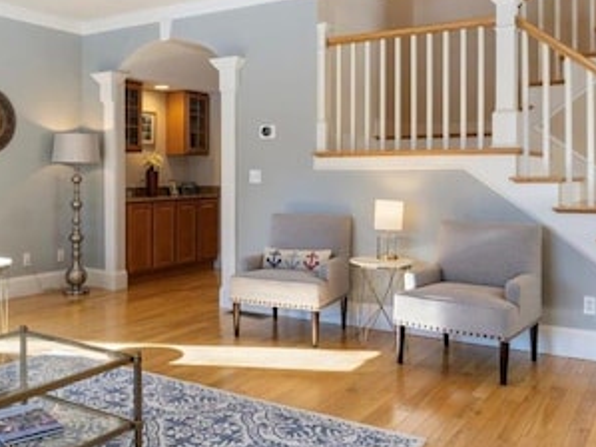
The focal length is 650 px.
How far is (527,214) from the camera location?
14.4 feet

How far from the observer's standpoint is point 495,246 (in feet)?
13.8

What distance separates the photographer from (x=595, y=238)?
419cm

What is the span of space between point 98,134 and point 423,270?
348 centimetres

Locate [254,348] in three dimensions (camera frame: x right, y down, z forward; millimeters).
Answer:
(-303, 809, 4297)

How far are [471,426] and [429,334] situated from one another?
5.56ft

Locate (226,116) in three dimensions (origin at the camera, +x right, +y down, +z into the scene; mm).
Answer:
(-626, -919, 5443)

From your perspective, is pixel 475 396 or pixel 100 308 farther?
pixel 100 308

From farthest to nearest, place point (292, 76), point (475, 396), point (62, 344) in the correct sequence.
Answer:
point (292, 76) → point (475, 396) → point (62, 344)

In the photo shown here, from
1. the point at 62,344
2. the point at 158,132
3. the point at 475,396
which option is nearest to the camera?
the point at 62,344

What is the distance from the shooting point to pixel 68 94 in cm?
607

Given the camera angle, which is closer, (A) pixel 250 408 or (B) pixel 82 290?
(A) pixel 250 408

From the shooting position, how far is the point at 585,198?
4.65m

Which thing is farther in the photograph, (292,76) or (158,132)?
(158,132)

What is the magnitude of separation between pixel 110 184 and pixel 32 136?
0.85m

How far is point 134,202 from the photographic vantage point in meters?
6.56

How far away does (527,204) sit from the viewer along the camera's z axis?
4.38m

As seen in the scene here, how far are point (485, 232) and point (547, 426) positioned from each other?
55.7 inches

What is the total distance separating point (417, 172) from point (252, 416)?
2.34 meters

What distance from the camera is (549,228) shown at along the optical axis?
14.2 ft

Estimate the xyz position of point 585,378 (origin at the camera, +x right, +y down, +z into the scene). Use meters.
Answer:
(1.58, 0.85, 3.86)

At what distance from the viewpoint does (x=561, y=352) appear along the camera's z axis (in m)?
4.31

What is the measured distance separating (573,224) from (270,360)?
208cm
